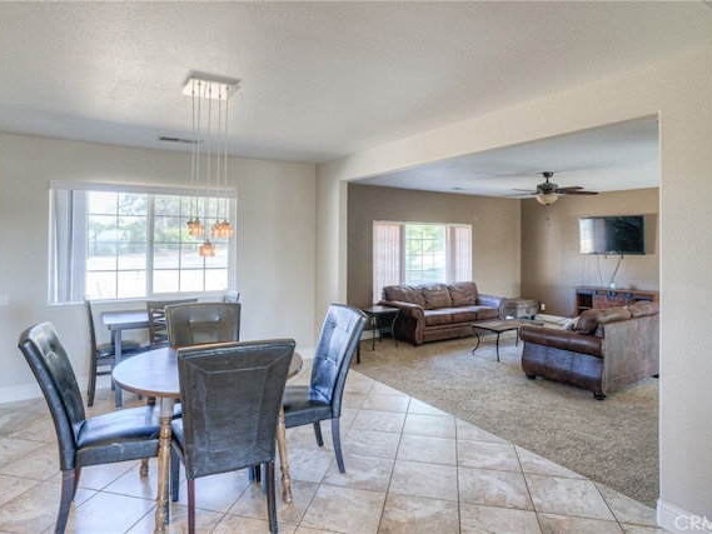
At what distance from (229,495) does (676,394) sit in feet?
8.62

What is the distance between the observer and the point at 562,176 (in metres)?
6.35

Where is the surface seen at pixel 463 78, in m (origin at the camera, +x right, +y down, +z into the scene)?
(0.70, -1.22, 2.68)

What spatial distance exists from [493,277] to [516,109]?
242 inches

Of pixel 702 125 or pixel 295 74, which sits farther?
pixel 295 74

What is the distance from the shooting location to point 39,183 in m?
4.30

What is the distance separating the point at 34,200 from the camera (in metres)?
4.29

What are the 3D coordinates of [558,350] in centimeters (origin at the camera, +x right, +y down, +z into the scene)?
(217, 90, 441)

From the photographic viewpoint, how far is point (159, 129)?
3954 mm

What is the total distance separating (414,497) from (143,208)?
4.17 meters

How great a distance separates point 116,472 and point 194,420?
52.6 inches

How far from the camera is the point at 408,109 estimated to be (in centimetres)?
331

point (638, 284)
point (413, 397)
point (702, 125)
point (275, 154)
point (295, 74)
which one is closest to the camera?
point (702, 125)

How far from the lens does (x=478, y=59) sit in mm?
2418

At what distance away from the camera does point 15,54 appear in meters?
2.43

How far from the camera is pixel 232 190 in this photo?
520 cm

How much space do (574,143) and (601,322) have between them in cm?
182

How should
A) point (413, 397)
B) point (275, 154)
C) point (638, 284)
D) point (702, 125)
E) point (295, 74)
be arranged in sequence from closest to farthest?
point (702, 125), point (295, 74), point (413, 397), point (275, 154), point (638, 284)

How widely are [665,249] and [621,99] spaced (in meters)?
0.97

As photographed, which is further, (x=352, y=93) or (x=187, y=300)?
(x=187, y=300)

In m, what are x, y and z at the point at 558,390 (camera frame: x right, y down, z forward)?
(2.15, 1.31, 4.37)

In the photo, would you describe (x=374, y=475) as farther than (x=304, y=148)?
No

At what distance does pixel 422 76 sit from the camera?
2684mm
